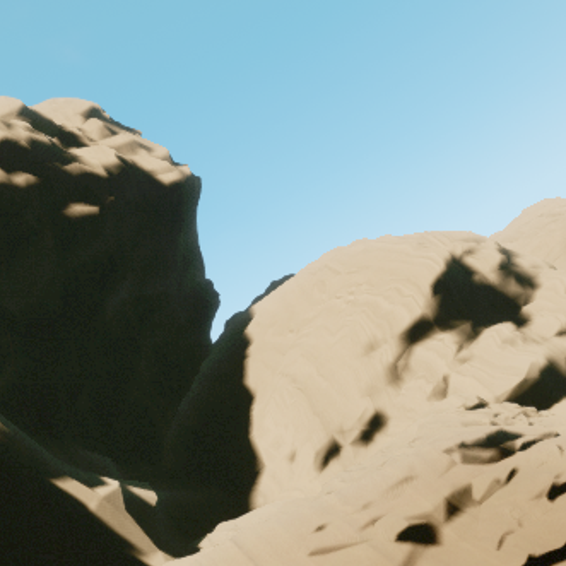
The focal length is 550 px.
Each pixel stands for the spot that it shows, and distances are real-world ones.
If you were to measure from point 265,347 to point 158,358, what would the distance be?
845 centimetres

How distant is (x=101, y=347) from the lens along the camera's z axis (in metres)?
28.1

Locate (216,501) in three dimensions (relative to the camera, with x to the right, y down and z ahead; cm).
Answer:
(-279, 888, 2187)

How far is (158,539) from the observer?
58.3ft

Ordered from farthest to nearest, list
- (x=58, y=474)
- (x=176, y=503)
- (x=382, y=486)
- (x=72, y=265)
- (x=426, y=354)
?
(x=72, y=265)
(x=426, y=354)
(x=176, y=503)
(x=58, y=474)
(x=382, y=486)

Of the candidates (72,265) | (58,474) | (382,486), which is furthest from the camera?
(72,265)

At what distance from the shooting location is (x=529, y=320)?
91.0 feet

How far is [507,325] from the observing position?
25.4 m

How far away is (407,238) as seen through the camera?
31132 millimetres

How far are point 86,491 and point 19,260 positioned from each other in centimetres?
1247

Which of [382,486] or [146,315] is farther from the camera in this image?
[146,315]

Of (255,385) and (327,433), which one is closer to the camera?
(327,433)

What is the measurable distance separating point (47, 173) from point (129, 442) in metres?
15.7

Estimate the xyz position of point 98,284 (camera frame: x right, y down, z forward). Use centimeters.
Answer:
(-997, 12, 2831)

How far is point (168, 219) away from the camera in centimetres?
3657

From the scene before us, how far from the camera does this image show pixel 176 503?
21.1 meters

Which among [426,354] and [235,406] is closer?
[426,354]

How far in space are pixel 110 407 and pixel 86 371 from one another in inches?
88.5

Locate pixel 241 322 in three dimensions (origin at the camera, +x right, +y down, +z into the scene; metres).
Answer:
(-2.45, 2.25, 30.75)

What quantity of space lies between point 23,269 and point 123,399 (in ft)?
26.8

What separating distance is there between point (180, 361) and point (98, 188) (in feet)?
38.5

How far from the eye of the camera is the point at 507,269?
3022cm

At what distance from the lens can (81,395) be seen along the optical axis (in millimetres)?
25245
